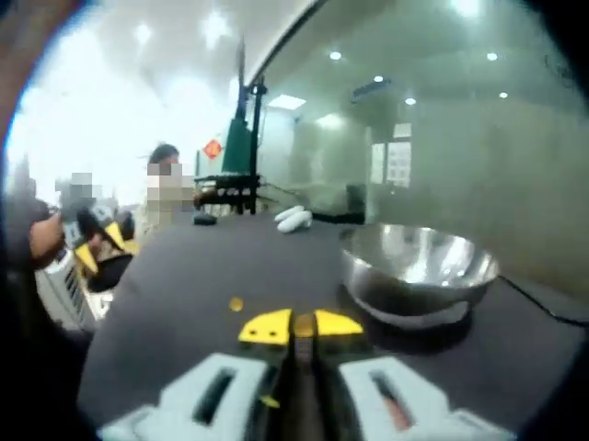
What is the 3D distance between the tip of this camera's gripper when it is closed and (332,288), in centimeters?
15.9

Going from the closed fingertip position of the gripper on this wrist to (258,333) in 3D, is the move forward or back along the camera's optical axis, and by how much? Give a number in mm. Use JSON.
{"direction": "back", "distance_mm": 49}

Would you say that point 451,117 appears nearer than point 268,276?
No

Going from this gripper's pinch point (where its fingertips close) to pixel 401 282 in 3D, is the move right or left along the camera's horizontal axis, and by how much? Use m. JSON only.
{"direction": "right", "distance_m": 0.061}

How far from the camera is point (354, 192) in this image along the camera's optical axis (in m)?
0.77

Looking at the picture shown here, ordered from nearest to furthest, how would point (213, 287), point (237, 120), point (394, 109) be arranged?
point (213, 287), point (394, 109), point (237, 120)

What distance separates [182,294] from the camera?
22.2cm

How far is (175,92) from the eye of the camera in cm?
252.8

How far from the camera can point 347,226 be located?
66.9 cm

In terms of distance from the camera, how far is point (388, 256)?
0.820 feet

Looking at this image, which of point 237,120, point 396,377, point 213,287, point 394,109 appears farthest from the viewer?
point 237,120

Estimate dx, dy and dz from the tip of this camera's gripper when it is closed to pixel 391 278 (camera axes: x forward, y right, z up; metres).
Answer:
(0.002, 0.055, 0.014)

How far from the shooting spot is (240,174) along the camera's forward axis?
2.920ft

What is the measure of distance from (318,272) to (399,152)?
47.0 cm

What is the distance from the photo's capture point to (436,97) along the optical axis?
0.37 metres

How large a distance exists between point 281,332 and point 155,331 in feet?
0.59

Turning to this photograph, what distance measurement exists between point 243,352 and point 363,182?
2.411ft

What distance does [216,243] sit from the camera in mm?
441

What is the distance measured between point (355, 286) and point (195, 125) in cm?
414.4

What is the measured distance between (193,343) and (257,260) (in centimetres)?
22.6

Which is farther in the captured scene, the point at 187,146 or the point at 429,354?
the point at 187,146

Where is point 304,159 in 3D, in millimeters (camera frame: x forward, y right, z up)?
(1105, 4, 379)

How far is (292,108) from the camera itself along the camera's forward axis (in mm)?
1164

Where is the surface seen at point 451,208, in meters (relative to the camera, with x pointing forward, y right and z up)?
(0.406, 0.395, 0.040)

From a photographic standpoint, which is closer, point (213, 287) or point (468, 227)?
point (213, 287)

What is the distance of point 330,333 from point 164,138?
14.125 ft

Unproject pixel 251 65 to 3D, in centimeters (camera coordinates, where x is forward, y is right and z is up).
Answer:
(192.4, -71.1, 216.2)
